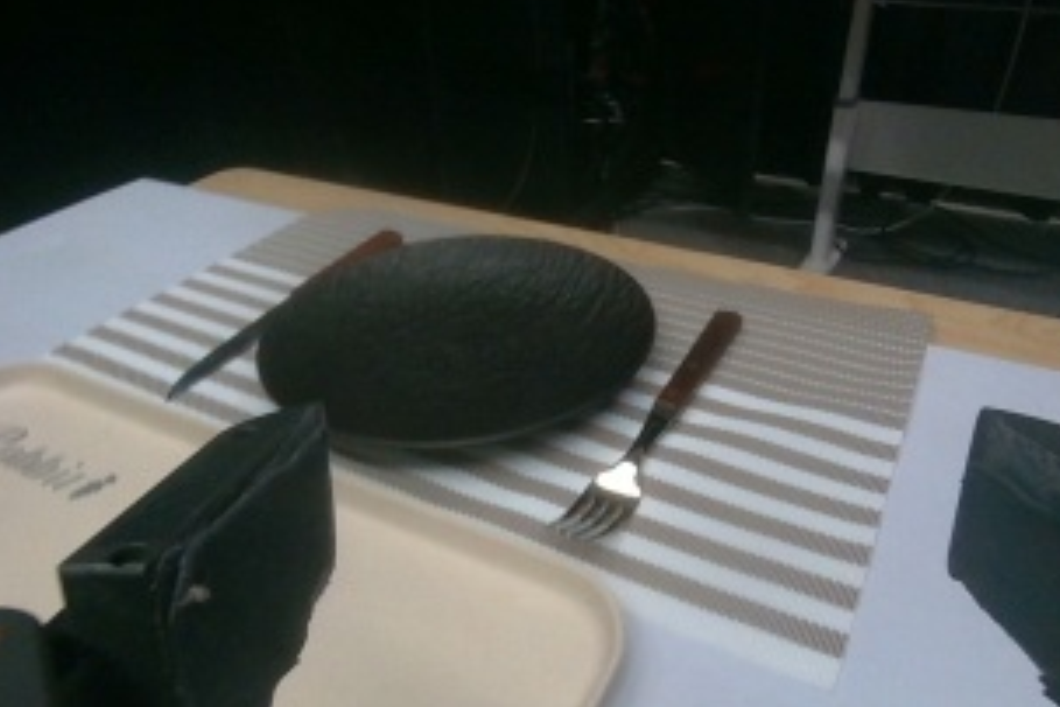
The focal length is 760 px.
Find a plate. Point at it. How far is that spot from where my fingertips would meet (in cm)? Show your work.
Where the fingertips would meet: at (625, 449), depth ≈ 11.2 cm
Plate: at (460, 337), depth ≈ 42.1 cm
Ahead = object depth - fingertip depth = 42.1 - 11.2 = 30.9 cm
Right of the fingertips ≈ -6.7 cm
Down from the fingertips ≈ -4.4 cm
Straight-line distance = √(ahead² + right² + down²) = √(30.9² + (-6.7)² + (-4.4)²) = 31.9 cm
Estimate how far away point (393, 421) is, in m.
0.35
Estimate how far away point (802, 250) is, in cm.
187.4
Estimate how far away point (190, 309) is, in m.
0.48
